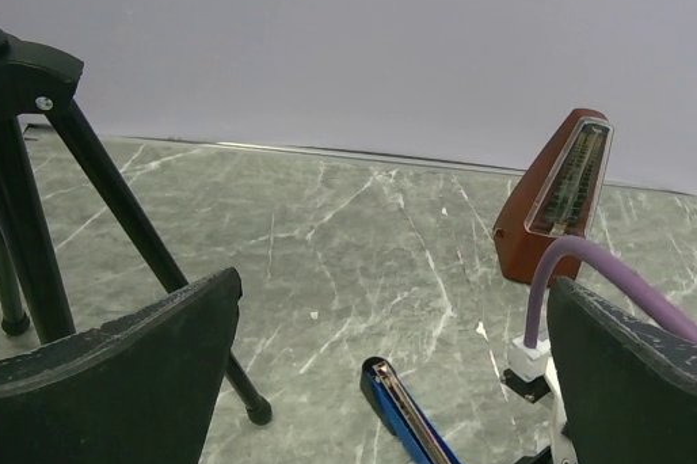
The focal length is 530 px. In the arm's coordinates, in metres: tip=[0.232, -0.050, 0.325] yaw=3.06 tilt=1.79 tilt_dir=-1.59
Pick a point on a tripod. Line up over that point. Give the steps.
Tripod: pixel (27, 76)
Spot straight below the gripper: below the picture
Error right in the picture ≈ -0.149 m
Error up in the picture ≈ 0.090 m
Picture right, in the arm's axes = (cos(yaw), sin(yaw)) = (cos(3.06), sin(3.06)) = (-0.997, 0.082)
Picture up, in the arm's axes = (-sin(yaw), cos(yaw)) = (-0.082, -0.997)
Move = error right × picture right + error up × picture up = -0.149 × (-0.997, 0.082) + 0.090 × (-0.082, -0.997) = (0.141, -0.102) m
Goal = tip + move = (0.232, -0.050) + (0.141, -0.102) = (0.373, -0.152) m
Length of the move = √(0.141² + (-0.102)²) = 0.174 m
Lined up before moving (within 0.02 m)? 0.174 ≥ 0.02, so no
